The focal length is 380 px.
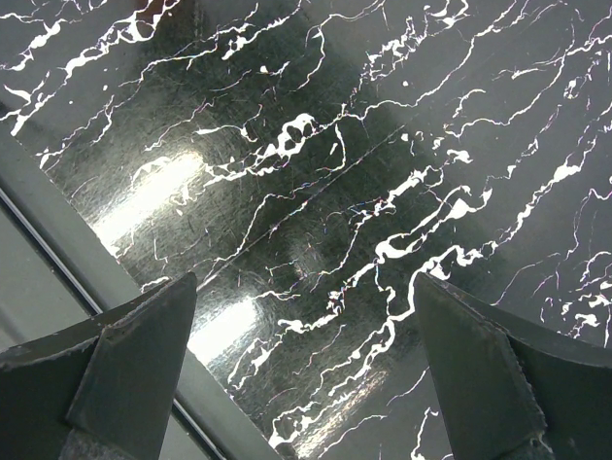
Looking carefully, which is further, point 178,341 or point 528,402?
point 178,341

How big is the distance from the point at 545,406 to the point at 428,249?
27.3cm

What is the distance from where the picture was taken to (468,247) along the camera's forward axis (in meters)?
0.34

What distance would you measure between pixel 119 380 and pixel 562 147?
40.1cm

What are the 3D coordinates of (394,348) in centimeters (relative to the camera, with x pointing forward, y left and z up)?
(32.5, -7.6, -10.2)

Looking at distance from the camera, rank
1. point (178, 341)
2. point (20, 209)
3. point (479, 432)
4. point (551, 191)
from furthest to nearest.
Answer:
1. point (551, 191)
2. point (20, 209)
3. point (178, 341)
4. point (479, 432)

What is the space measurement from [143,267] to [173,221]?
4.5cm

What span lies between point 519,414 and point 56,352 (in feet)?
0.31

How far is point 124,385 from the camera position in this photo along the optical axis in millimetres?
92

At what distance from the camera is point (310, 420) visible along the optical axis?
1.037 feet

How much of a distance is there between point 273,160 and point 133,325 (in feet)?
0.80

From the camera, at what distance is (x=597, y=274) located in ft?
1.13

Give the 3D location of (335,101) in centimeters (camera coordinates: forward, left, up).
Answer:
(33.3, -2.6, 11.2)

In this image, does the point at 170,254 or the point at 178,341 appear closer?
the point at 178,341

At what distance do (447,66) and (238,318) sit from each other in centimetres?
29.0

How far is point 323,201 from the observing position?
32.7 cm

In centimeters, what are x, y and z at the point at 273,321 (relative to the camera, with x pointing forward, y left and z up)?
(31.8, 2.7, -7.6)

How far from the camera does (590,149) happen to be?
0.35m

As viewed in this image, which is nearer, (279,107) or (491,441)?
(491,441)

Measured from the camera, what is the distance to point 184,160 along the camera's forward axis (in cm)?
31.9

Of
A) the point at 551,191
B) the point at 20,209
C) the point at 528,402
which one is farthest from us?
the point at 551,191

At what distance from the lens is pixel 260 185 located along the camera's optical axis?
12.73 inches

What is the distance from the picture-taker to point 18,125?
30.9 cm
